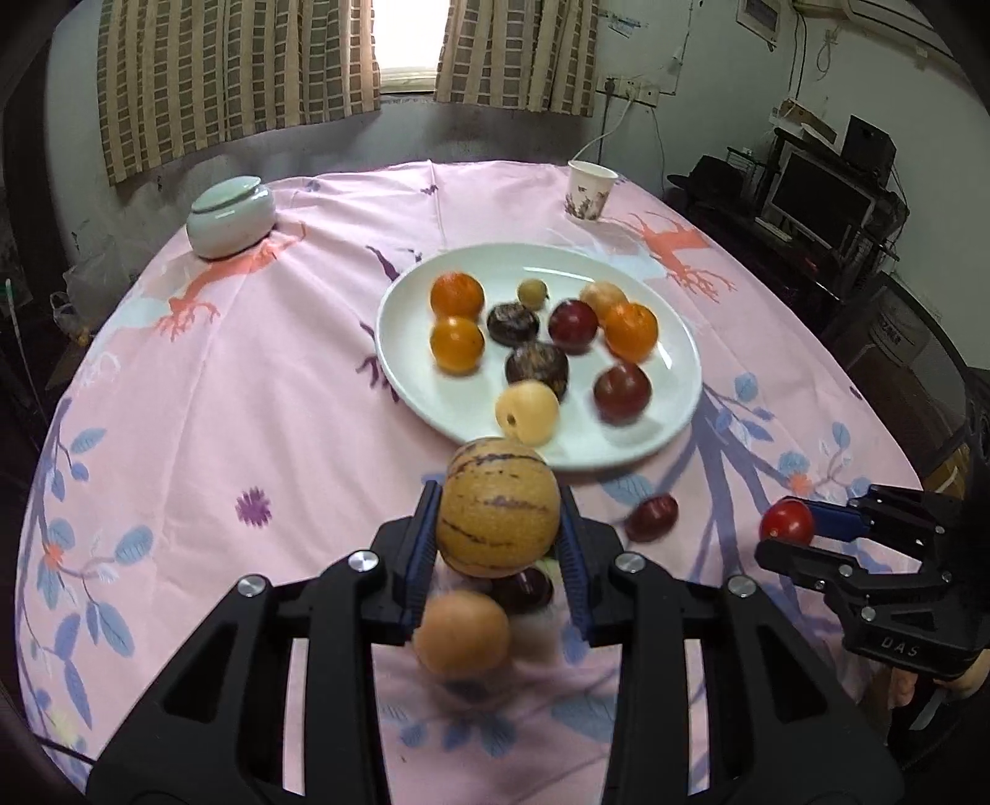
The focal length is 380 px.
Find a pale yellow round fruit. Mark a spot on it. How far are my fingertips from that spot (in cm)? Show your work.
Where the fingertips would meet: pixel (494, 492), depth ≈ 13.1 cm
Pale yellow round fruit: pixel (527, 409), depth ≈ 22.1 cm
Ahead = object depth − fingertip depth = 22.1 − 13.1 = 9.0 cm
Right of the fingertips ≈ 1.9 cm
Down from the fingertips ≈ -2.5 cm
Total distance = √(ahead² + right² + down²) = √(9.0² + 1.9² + (-2.5)²) = 9.5 cm
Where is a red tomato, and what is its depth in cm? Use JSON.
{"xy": [789, 521], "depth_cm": 13.0}
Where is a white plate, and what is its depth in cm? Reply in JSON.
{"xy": [458, 406], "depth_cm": 25.3}
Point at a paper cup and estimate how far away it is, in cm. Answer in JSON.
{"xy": [589, 186], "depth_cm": 44.9}
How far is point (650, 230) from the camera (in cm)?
49.8
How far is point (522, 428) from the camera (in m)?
0.224
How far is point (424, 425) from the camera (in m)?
0.251
